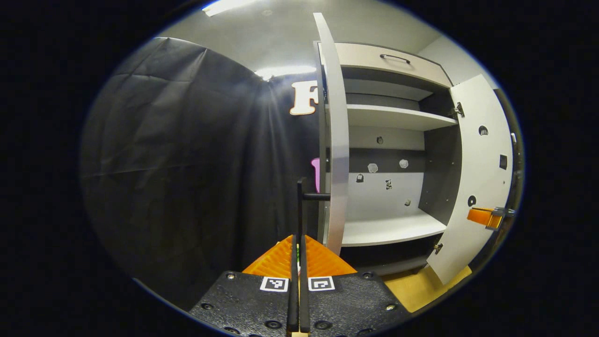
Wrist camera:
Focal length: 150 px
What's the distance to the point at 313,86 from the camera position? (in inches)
38.4 inches.

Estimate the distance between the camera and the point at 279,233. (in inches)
45.3 inches.

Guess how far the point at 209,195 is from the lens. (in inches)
21.4 inches.

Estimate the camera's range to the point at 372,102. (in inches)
22.6 inches.

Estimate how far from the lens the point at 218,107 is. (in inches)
21.6 inches.

